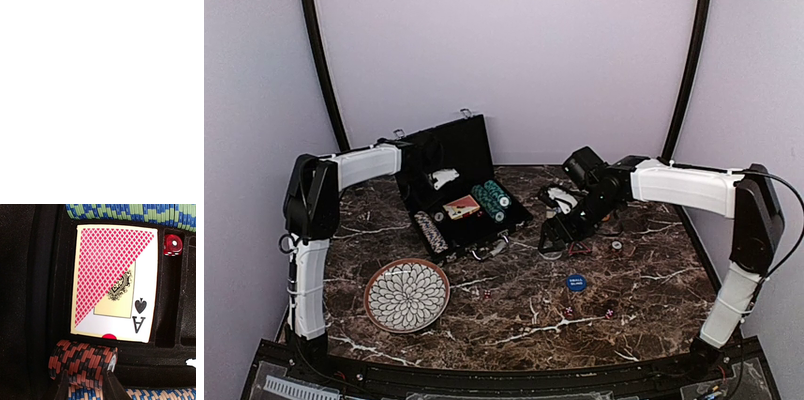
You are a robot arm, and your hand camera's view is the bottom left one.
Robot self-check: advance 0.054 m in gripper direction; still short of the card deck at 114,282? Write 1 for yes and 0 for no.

0

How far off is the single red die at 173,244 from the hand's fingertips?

The gap is 125 mm.

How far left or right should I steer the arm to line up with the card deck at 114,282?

21 mm right or so.

